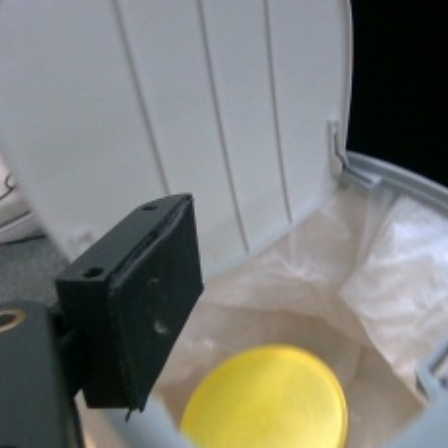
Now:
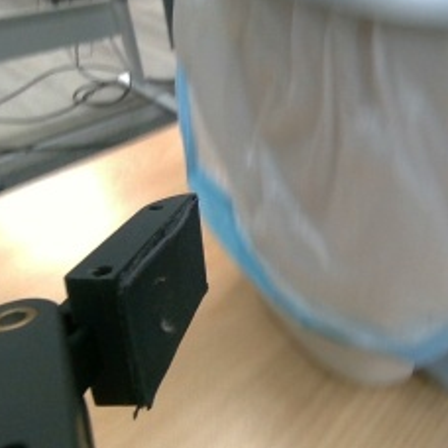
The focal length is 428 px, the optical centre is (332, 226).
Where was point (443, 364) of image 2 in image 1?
out of view
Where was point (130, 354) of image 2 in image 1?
on the gripper
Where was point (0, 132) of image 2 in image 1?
out of view
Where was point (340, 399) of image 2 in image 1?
out of view
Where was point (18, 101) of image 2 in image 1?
out of view
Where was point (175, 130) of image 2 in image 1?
hidden
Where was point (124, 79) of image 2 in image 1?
hidden
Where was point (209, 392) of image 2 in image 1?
out of view
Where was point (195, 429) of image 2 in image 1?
out of view
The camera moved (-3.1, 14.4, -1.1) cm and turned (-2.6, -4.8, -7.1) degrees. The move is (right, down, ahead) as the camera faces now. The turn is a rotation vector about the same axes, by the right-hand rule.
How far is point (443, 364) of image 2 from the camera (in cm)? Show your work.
In image 1: out of view, so can't triangulate
Depth by eye ≈ 27.8 cm
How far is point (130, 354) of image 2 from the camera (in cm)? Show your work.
In image 1: it moves with the camera, so can't triangulate
Depth by eye ≈ 7.4 cm
